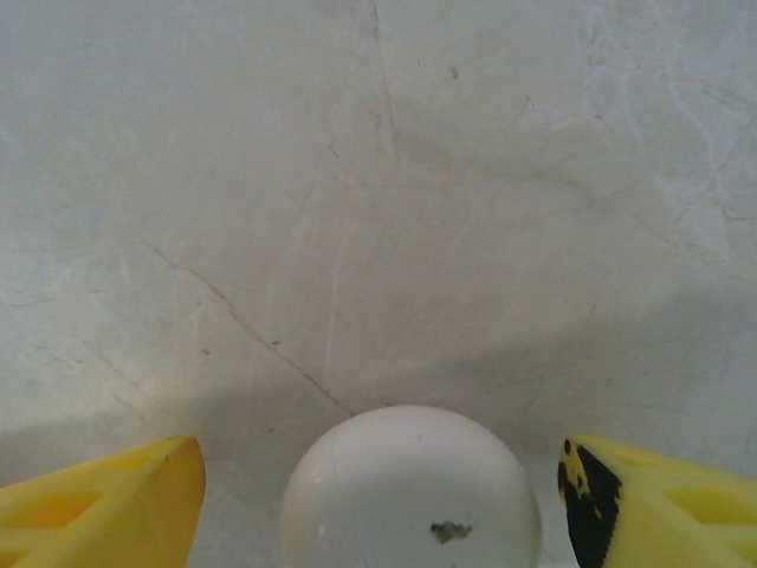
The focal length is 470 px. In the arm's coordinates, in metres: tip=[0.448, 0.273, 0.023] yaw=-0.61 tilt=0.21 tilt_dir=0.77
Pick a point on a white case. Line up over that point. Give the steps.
White case: at (408, 485)
Spot straight below the gripper: (380, 461)
Gap right in the image ~ 0.004 m
Gap up in the image ~ 0.006 m (as if seen from straight overhead; perspective puts the point's pixel below the landing spot)
Image right, in the arm's axes = (cos(yaw), sin(yaw)) = (cos(-0.61), sin(-0.61)) = (0.820, -0.573)
Image up, in the arm's axes = (-sin(yaw), cos(yaw)) = (0.573, 0.820)
Move = gap right * image right + gap up * image up = 0.004 * (0.820, -0.573) + 0.006 * (0.573, 0.820) = (0.007, 0.003) m
Goal = tip + move = (0.448, 0.273) + (0.007, 0.003) = (0.455, 0.276) m
Length of the move = sqrt(0.007**2 + 0.003**2) = 0.008 m
Lined up to begin with (within 0.02 m)? 0.008 < 0.02, so yes
